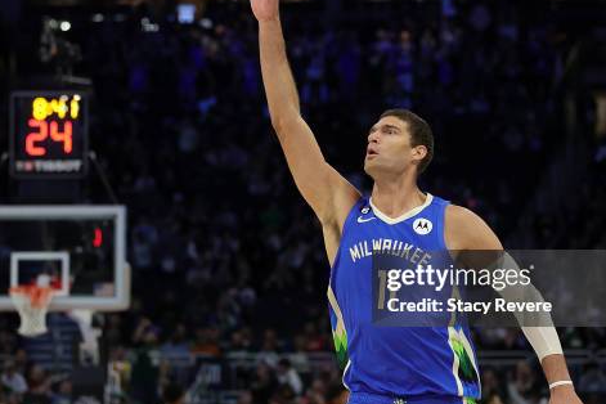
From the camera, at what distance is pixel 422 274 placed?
6.49 meters

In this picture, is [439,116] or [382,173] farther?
[439,116]

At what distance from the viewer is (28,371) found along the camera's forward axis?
20935mm

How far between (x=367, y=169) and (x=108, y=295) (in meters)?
10.2

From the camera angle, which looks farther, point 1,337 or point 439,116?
point 439,116

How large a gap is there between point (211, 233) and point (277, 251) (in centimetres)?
122

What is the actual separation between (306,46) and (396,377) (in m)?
25.1

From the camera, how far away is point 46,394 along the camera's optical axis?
19.9 metres

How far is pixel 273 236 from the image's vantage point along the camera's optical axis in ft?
90.7

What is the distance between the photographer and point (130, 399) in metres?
19.2

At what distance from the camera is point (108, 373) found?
17124 millimetres

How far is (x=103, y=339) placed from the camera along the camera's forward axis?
55.6 ft

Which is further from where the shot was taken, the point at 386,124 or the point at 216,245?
the point at 216,245

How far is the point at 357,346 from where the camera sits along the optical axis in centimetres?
647

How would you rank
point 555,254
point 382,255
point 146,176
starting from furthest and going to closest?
point 146,176 > point 555,254 > point 382,255

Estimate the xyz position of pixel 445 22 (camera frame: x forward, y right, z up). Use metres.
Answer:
(32.16, 2.86, 3.59)

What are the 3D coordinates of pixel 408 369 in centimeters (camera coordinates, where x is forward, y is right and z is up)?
(638, 42, -67)

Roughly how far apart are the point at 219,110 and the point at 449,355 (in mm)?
24080

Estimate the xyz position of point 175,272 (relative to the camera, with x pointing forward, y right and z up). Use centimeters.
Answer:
(2703, -214, -118)

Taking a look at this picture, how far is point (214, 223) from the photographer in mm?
28108

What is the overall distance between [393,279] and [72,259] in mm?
10927

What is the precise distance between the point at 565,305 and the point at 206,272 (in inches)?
611

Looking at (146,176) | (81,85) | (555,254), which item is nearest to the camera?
(555,254)
